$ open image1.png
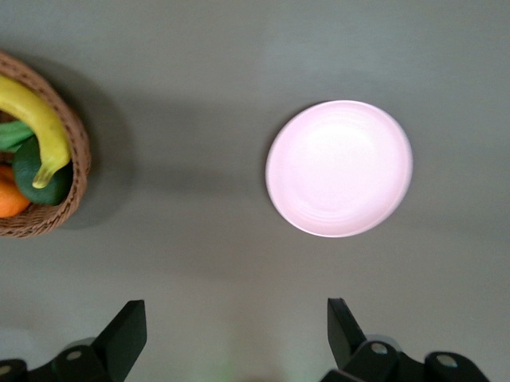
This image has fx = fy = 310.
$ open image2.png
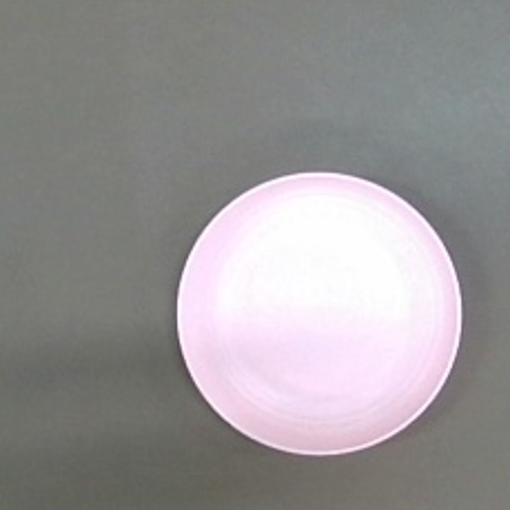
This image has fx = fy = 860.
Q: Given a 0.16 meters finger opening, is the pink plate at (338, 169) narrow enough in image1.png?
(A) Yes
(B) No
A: B
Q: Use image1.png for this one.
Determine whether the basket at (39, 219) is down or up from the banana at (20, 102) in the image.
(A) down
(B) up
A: A
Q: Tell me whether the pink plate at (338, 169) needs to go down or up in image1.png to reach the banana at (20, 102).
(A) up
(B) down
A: A
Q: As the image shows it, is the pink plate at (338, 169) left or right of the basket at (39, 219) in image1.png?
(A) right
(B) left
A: A
